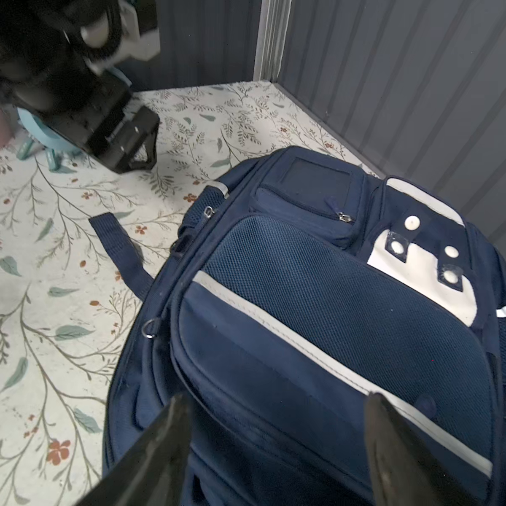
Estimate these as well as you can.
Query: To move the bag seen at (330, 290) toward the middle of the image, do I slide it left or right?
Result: left
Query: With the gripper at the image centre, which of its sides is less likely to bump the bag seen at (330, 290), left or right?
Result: left
